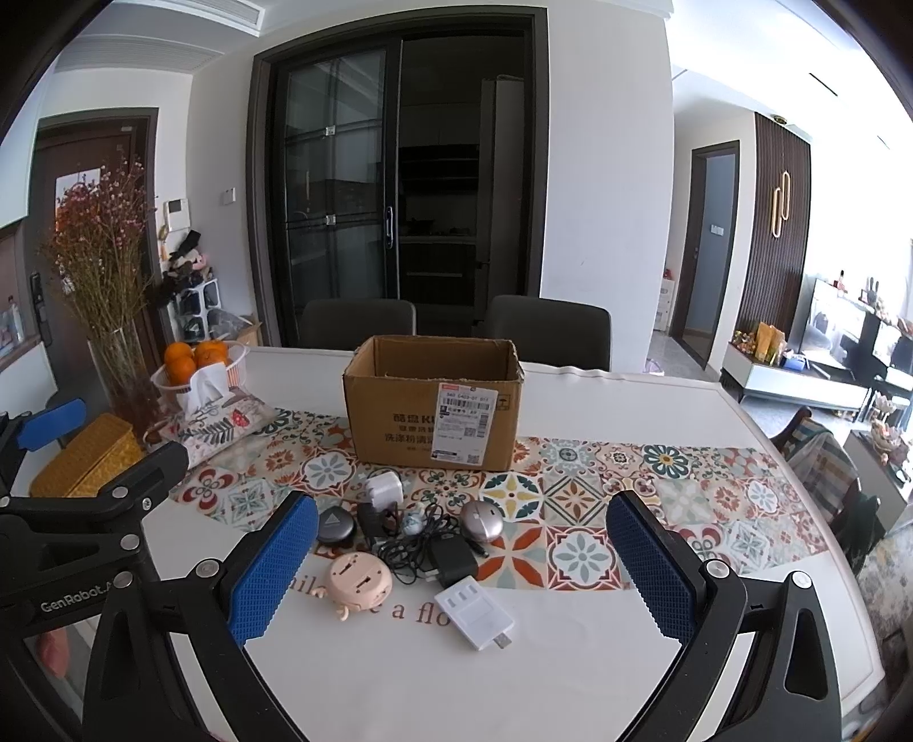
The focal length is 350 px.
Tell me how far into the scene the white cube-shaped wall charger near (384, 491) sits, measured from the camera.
423 mm.
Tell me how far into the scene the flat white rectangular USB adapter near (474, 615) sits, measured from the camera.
301 mm.
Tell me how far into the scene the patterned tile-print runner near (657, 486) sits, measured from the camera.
477 mm.
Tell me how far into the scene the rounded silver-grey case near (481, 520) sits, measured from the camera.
399 mm.
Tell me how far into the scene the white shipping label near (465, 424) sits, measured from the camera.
471 mm.
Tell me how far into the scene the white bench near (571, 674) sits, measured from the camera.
249 mm.
